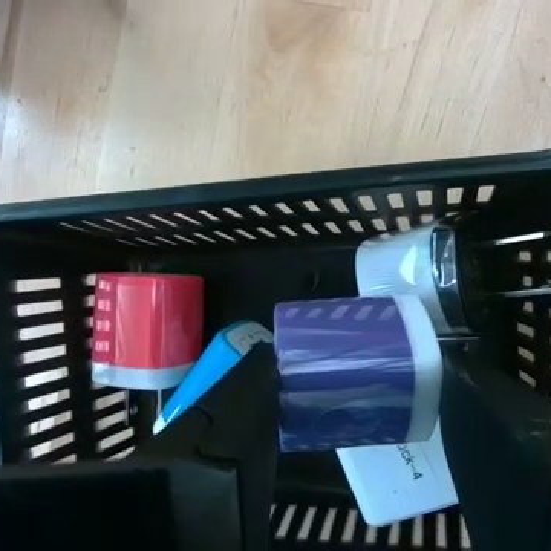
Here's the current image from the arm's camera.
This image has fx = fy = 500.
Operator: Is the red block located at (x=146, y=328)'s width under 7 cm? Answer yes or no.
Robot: Yes
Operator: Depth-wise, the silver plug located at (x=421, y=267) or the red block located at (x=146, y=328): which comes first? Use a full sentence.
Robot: The silver plug located at (x=421, y=267) and the red block located at (x=146, y=328) differ in depth, and the closer of them is the silver plug.
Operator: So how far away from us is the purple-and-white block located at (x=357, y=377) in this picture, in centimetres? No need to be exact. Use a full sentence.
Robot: The estimated depth of the purple-and-white block located at (x=357, y=377) from the camera is 9 cm.
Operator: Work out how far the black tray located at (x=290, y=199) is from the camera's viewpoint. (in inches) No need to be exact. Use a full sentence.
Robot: Measured from the camera, the black tray located at (x=290, y=199) is 4 in away.
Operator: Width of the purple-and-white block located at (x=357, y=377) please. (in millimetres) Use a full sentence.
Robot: The width across the purple-and-white block located at (x=357, y=377) works out to 30 mm.
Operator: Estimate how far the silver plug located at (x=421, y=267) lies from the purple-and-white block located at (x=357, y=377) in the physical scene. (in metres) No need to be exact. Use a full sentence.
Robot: Between the purple-and-white block located at (x=357, y=377) and the silver plug located at (x=421, y=267), the distance is 0.04 m.
